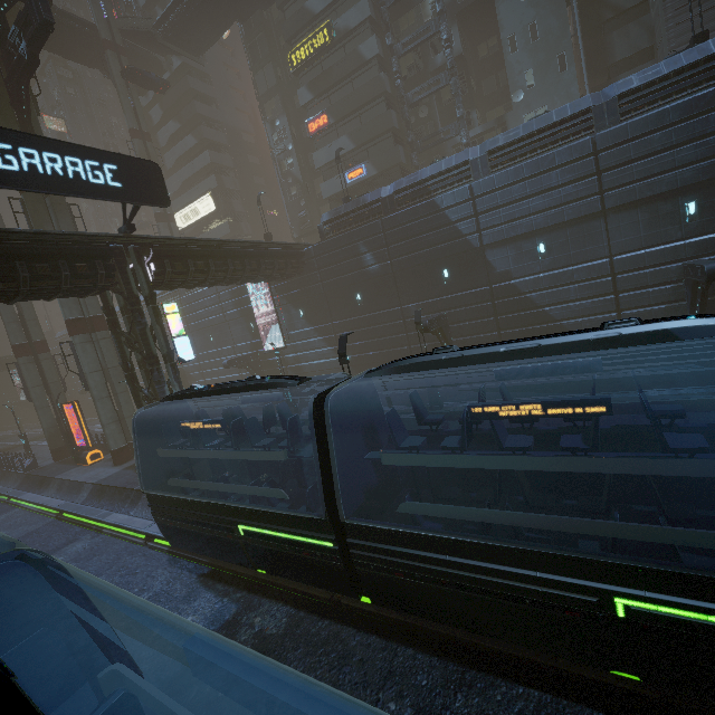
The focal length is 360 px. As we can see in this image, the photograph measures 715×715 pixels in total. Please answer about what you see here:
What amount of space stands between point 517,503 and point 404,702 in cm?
444

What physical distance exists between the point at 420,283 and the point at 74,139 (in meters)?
70.2

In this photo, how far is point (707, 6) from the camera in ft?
71.5

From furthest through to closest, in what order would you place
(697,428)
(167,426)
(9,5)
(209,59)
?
(209,59), (9,5), (167,426), (697,428)

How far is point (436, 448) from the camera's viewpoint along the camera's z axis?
7.64 meters

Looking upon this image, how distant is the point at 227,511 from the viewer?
9.77m

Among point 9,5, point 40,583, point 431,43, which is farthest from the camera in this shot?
point 431,43

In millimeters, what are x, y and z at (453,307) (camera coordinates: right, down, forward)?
(6108, -3179, 22859)

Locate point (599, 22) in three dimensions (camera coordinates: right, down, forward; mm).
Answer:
(17939, -24817, 26516)

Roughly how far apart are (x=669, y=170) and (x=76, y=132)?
80021 mm

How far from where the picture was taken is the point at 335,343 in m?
28.2

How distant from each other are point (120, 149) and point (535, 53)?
67.7 metres

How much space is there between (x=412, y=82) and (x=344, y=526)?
38314 millimetres

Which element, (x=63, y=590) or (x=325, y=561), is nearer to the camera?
(x=325, y=561)

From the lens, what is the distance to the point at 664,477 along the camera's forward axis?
6645 mm

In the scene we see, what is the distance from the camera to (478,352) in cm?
637

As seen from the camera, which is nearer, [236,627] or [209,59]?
[236,627]

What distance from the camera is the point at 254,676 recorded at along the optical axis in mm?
2184

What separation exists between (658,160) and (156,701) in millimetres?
23788

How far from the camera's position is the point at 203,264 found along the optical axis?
20250mm

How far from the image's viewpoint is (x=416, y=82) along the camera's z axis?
32.4 metres

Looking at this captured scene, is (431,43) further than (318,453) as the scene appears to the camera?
Yes

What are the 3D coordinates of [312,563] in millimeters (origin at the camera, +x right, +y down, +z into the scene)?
(-1075, 4896, 8492)
